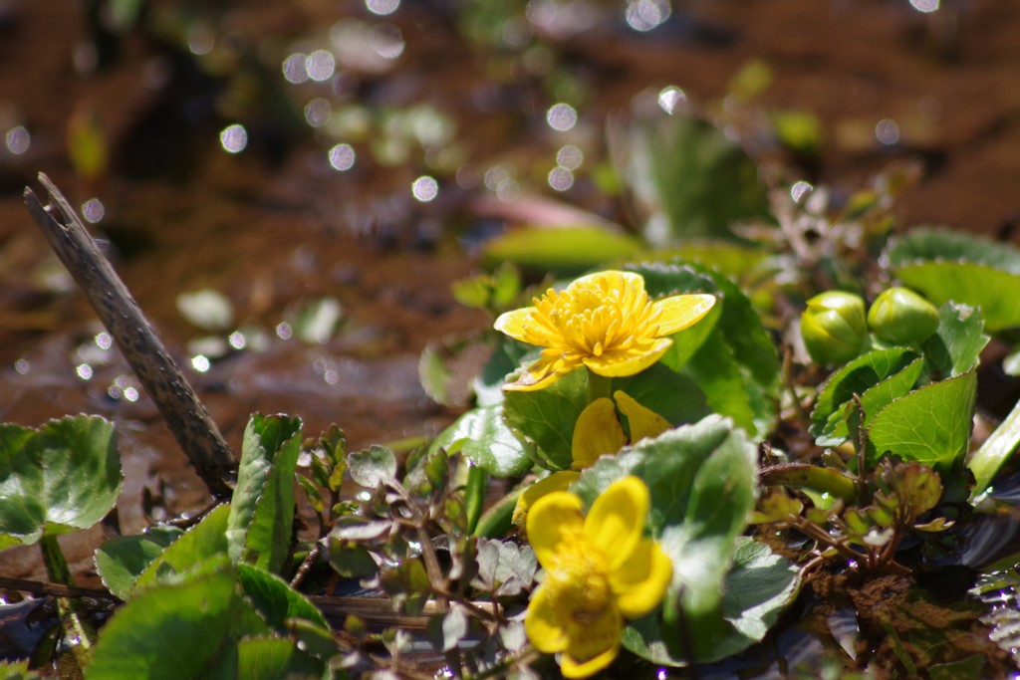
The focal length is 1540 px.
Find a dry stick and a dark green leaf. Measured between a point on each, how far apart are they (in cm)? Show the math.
Dry stick: at (134, 339), depth ≈ 29.2 cm
Dark green leaf: at (738, 606), depth ≈ 25.9 cm
Offset in the image plane ≈ 11.9 cm
Depth offset = 29.2 − 25.9 = 3.3 cm
Total distance = √(offset in the image plane² + depth offset²) = √(11.9² + 3.3²) = 12.3 cm
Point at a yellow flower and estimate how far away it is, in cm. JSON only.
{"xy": [600, 327], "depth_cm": 27.0}
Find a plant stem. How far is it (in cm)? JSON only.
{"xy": [68, 603], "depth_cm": 29.0}
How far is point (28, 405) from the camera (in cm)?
36.5
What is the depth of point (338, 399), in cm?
37.2
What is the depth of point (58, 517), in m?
0.288
